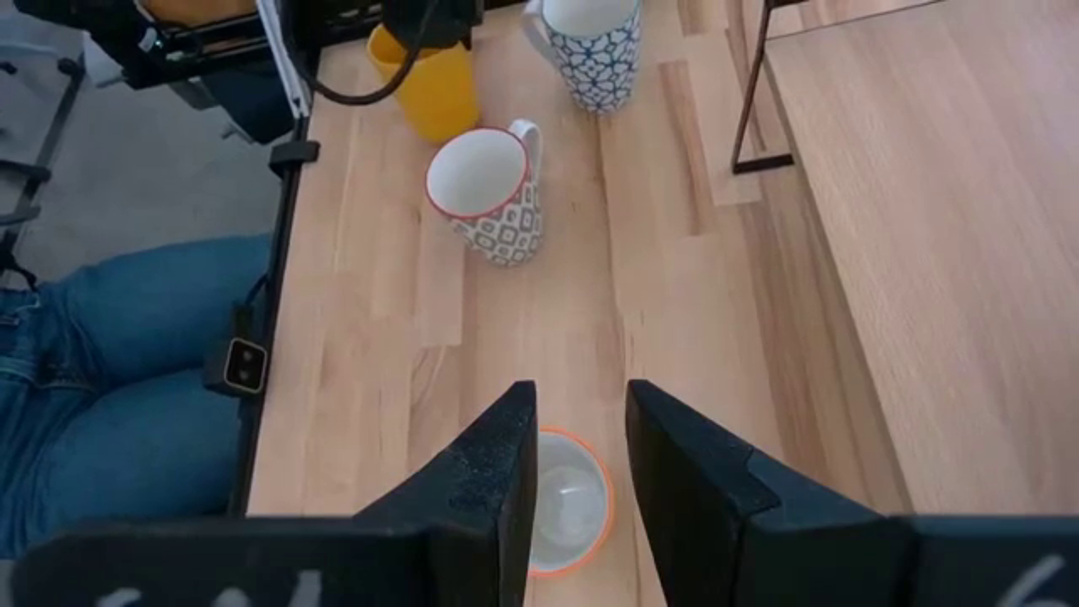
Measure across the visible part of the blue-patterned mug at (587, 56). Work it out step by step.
Real size ≈ 8.7 cm
Opposite edges: (543, 56), (638, 56)
Size in the image = 638 − 543 = 95 px
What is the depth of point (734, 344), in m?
0.438
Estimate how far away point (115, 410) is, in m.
0.640
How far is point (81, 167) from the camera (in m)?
2.012
